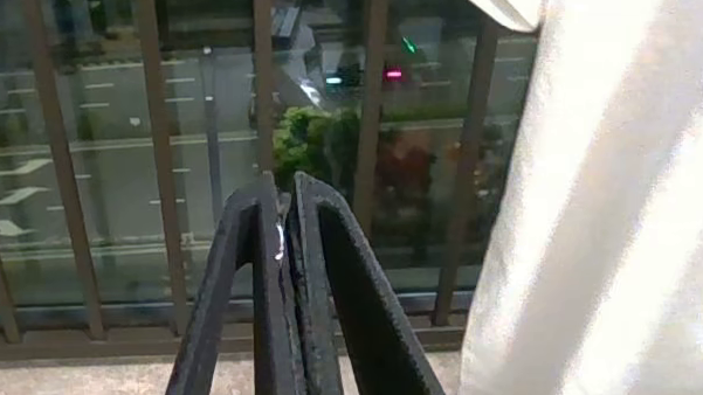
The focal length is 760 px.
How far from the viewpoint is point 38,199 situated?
38.63 inches

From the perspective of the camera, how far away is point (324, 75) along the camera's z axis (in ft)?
3.093

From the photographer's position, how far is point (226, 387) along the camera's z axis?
3.486ft

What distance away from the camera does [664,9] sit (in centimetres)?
46.7

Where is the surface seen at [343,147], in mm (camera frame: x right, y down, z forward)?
(-16, -64, 1007)

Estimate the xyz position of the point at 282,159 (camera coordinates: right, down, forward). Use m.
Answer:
(-0.094, -0.050, 0.996)

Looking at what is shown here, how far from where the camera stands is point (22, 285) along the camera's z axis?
41.93 inches

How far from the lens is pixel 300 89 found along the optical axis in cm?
94.8

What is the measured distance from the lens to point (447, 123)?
3.296ft

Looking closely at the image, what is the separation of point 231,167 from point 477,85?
1.060ft

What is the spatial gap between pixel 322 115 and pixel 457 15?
19.7cm

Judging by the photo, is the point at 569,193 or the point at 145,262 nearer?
the point at 569,193

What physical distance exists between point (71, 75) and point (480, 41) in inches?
19.23

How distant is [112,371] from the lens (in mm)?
1112

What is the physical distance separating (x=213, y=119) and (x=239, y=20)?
0.445ft

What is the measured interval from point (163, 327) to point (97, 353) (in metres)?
0.108

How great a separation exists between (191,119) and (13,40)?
9.22 inches

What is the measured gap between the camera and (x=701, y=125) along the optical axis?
0.471 metres

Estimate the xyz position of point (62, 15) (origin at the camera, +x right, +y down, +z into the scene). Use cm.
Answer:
(-33.4, -21.2, 84.3)

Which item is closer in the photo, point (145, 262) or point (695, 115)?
point (695, 115)
